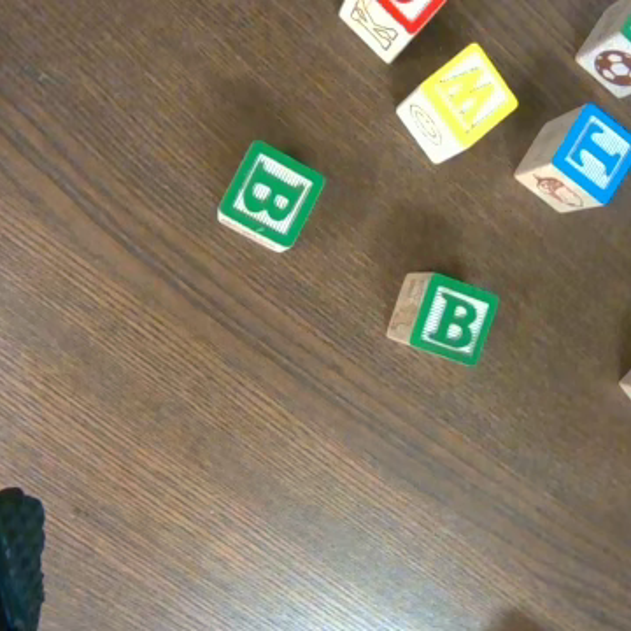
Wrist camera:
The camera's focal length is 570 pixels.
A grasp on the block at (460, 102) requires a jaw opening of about 1.5 inches.
